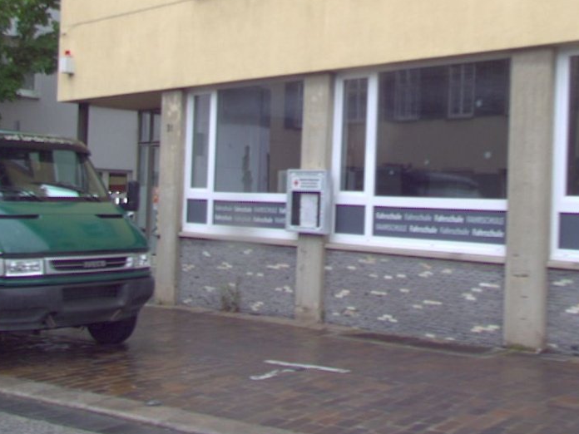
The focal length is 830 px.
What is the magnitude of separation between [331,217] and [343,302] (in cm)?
103

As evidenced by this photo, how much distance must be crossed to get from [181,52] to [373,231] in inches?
173

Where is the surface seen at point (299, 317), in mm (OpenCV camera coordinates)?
(150, 1231, 10564)

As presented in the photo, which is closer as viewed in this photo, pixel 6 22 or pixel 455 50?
pixel 455 50

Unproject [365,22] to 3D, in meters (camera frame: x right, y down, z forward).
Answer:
(0.91, -2.23, 9.72)

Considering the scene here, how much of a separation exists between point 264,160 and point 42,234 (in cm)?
672

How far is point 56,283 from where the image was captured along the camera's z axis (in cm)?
737

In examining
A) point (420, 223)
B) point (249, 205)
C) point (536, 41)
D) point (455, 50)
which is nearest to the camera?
point (536, 41)

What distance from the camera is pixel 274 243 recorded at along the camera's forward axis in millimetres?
10951

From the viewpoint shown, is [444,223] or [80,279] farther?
[444,223]

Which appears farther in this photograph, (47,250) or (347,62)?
(347,62)

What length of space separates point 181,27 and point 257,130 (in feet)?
7.10

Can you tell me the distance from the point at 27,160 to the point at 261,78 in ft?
10.8

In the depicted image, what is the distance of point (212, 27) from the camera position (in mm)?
11814

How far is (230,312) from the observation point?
11.5 metres

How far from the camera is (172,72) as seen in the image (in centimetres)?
1253

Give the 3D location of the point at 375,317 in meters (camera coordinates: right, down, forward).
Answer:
(1.02, 1.13, 9.75)

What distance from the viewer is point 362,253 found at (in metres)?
9.93

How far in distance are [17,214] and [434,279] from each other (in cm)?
438

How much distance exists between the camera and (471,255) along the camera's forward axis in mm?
8832

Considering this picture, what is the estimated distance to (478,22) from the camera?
8.60 m

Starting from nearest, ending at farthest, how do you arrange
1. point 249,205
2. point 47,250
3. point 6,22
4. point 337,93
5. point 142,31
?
point 47,250
point 337,93
point 249,205
point 142,31
point 6,22

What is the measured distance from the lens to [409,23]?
9.22m
